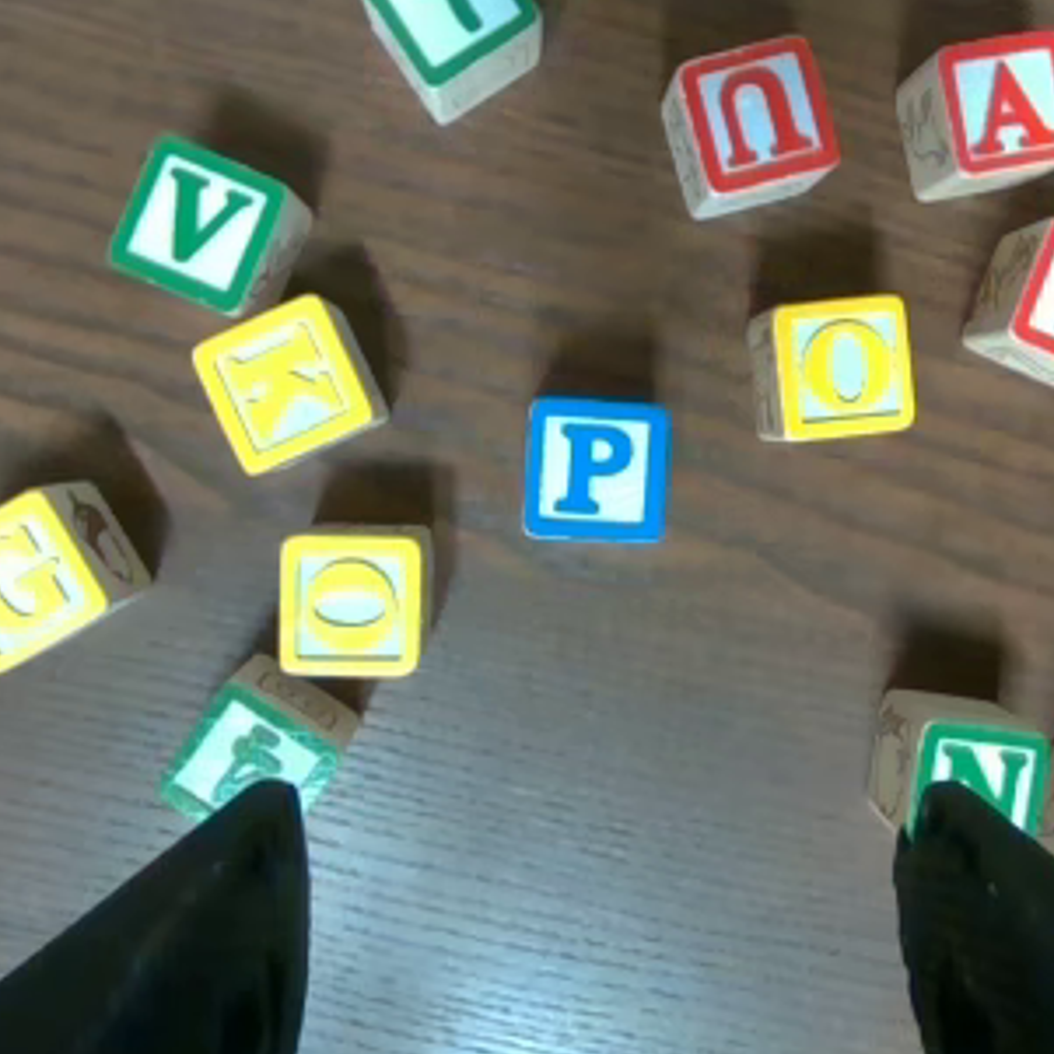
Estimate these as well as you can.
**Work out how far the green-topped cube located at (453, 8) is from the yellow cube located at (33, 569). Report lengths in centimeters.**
14.8 cm

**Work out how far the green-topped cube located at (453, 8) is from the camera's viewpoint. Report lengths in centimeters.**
24.2 cm

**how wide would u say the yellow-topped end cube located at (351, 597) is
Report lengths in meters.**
0.031 m

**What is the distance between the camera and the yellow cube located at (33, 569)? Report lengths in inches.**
9.4 in

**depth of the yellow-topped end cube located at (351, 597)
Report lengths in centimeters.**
24.3 cm

